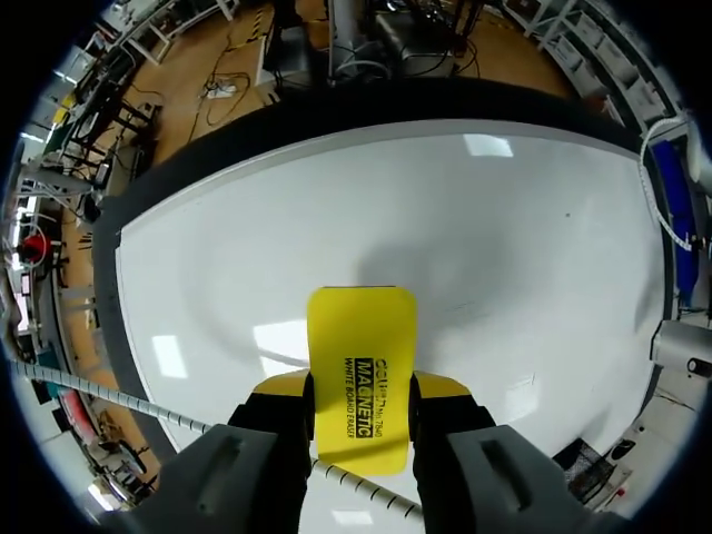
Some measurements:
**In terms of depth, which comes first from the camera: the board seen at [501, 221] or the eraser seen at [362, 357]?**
the eraser

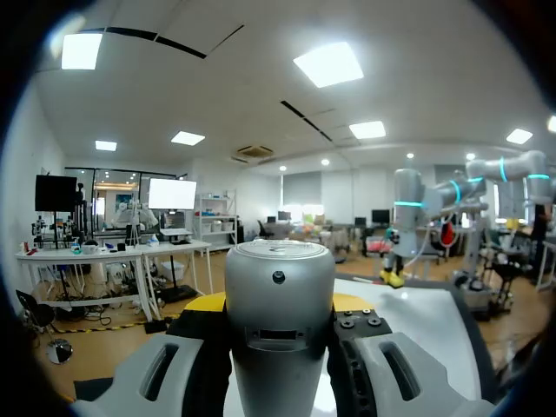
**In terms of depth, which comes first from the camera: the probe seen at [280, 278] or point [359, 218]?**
the probe seen at [280, 278]

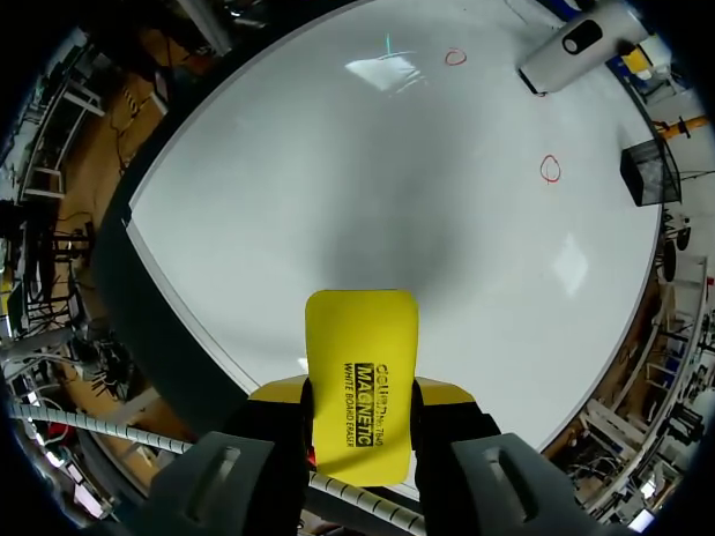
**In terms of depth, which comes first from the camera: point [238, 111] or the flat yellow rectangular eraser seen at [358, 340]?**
the flat yellow rectangular eraser seen at [358, 340]

